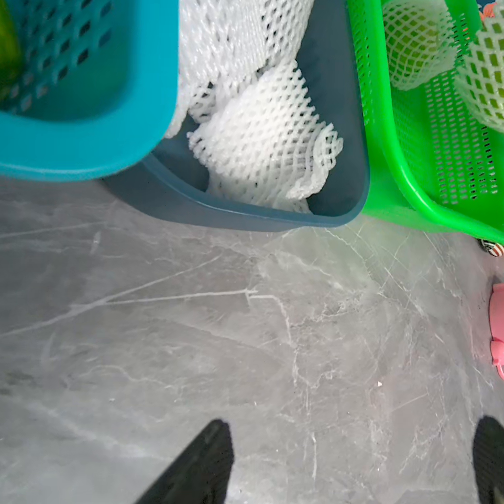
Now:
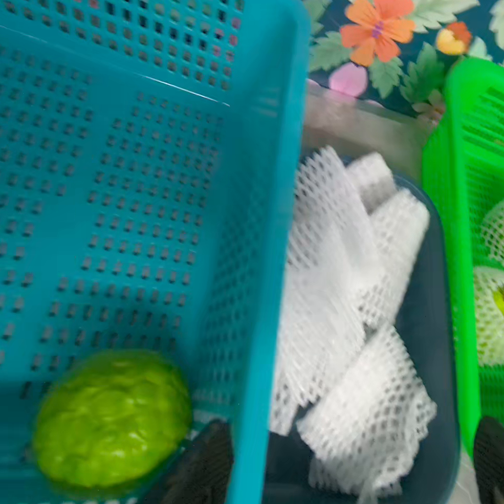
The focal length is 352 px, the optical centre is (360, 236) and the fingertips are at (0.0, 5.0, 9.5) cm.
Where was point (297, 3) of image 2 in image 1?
out of view
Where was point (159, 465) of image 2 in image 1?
out of view
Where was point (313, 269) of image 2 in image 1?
out of view
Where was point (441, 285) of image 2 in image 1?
[344, 32]
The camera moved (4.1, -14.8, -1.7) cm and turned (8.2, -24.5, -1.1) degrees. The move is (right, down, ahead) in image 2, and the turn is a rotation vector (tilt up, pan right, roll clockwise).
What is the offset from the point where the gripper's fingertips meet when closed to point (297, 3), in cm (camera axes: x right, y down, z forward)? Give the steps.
In image 1: out of view, so can't triangulate
Depth by eye ≈ 25.5 cm
Right of the camera ≈ -4.5 cm
Down from the camera ≈ -15.9 cm
From the fingertips = (right, down, depth) − fingertips = (-4.5, -15.9, 25.5) − (0.0, 5.0, 9.5) = (-4.5, -20.9, 16.0) cm
Would closing now pinch that exact spot? no
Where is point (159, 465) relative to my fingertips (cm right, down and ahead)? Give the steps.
In image 1: out of view, so can't triangulate
Depth by eye ≈ 18.3 cm
Right of the camera ≈ -10.4 cm
Down from the camera ≈ 11.2 cm
From the fingertips = (right, down, depth) − fingertips = (-10.4, 11.2, 18.3) − (0.0, 5.0, 9.5) = (-10.4, 6.2, 8.8) cm
Would closing now pinch that exact spot? no
